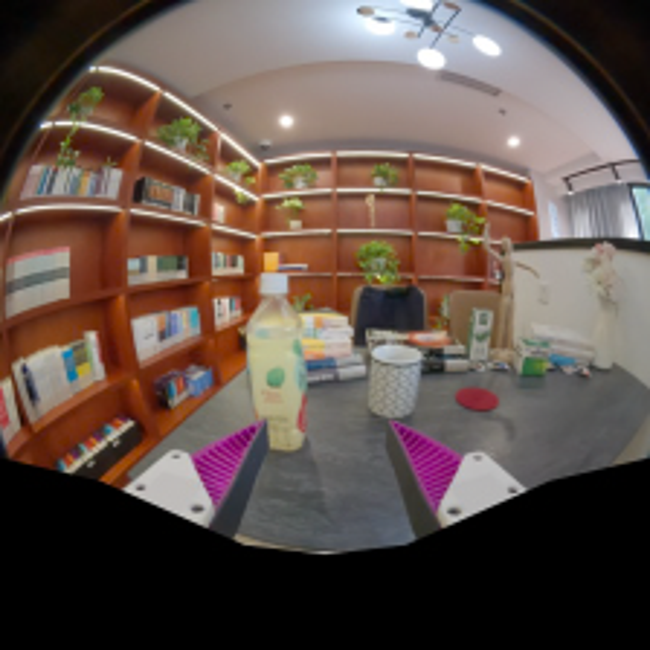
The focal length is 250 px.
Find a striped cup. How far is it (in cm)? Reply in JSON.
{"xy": [396, 378], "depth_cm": 34.9}
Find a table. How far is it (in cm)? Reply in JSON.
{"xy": [320, 480], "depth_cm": 23.9}
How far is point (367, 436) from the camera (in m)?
0.320
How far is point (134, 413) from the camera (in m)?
1.149
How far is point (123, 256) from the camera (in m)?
0.924
